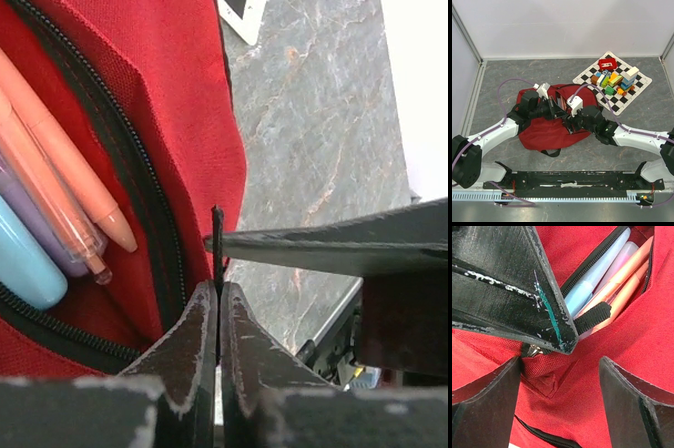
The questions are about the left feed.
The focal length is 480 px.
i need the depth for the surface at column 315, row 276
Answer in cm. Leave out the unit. 49.1
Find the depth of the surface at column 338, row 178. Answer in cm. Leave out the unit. 53.3
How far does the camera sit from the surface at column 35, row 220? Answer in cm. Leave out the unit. 15.4
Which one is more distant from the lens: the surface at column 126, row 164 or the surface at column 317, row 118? surface at column 317, row 118
